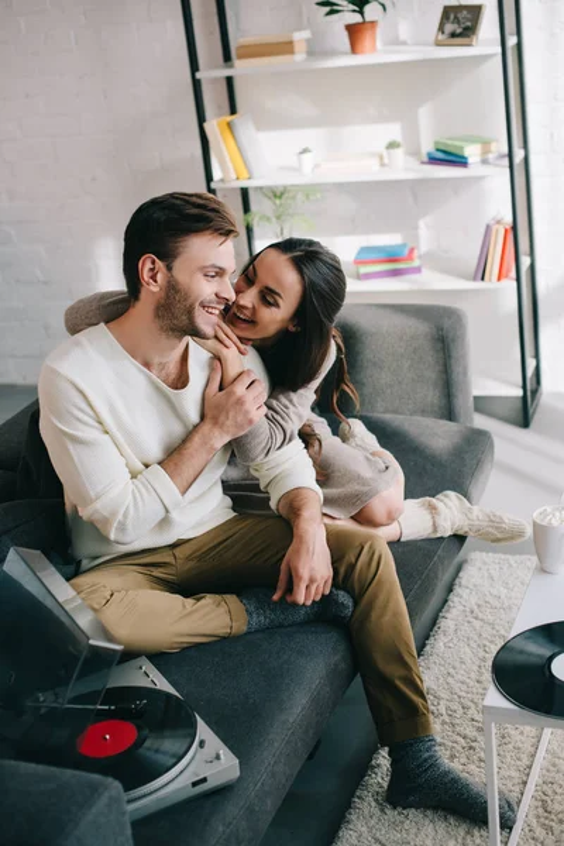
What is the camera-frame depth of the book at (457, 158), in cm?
363.3
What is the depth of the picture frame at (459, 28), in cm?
347.3
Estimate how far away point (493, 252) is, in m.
3.676
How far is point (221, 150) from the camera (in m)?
3.793
